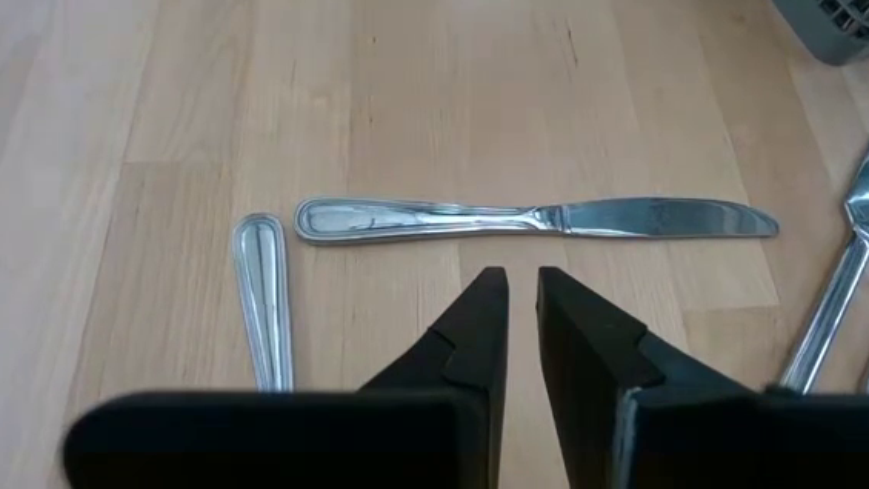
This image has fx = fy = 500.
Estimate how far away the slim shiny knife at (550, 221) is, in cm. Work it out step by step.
Actual size ≈ 21.7 cm
Endpoints: (294, 221), (775, 221)
Apparent size = 775 − 294 = 481 px
Distance from the camera = focal length × actual size / apparent size = 500 × 21.7 / 481 = 22.6 cm
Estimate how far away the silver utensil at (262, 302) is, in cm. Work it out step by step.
Actual size ≈ 1.7 cm
Endpoints: (242, 304), (288, 301)
Apparent size = √((288 − 242)² + (304 − 301)²) = 46 px
Distance from the camera = focal length × actual size / apparent size = 500 × 1.7 / 46 = 18.5 cm
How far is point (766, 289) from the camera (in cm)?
21.9
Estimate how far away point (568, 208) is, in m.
0.222
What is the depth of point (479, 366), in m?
0.064
